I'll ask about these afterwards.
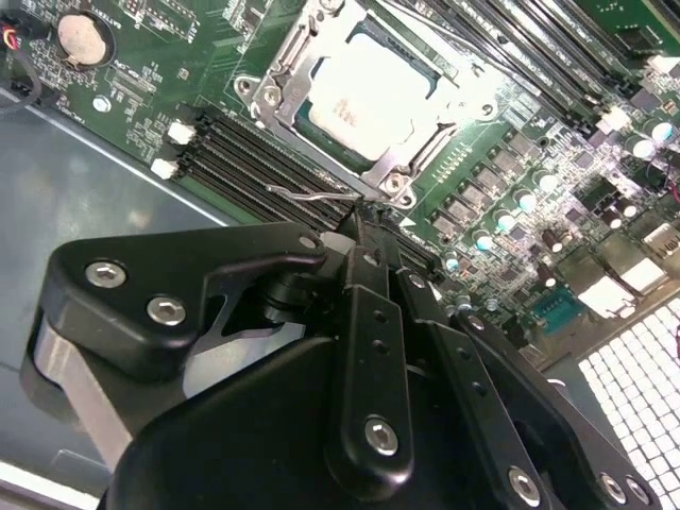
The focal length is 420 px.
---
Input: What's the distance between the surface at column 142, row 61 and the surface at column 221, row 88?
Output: 3.6cm.
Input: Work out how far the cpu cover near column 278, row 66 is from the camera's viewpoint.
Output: 17.8cm.
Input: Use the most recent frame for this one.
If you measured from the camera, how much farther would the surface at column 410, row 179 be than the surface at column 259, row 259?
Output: 10.7cm.
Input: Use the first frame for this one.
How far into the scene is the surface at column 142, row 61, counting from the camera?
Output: 18.6cm.
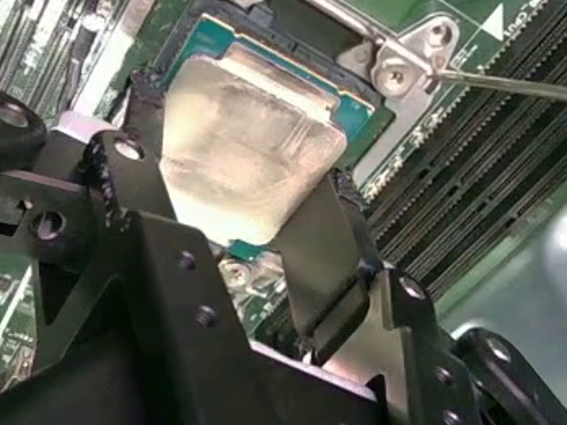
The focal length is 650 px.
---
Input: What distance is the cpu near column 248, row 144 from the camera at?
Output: 14.5cm.
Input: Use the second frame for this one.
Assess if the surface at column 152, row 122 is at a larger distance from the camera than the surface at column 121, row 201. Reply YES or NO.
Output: YES.
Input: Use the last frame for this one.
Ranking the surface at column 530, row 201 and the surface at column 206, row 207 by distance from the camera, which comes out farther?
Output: The surface at column 530, row 201.
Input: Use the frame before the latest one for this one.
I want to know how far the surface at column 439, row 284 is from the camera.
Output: 21.8cm.
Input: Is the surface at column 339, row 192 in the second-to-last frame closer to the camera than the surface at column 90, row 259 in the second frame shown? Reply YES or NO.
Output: NO.
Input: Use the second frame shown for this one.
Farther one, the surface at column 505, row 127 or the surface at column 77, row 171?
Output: The surface at column 505, row 127.
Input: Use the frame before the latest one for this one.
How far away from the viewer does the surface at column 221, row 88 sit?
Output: 19.0cm.
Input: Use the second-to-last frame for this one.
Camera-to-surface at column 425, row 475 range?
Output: 6.7cm.
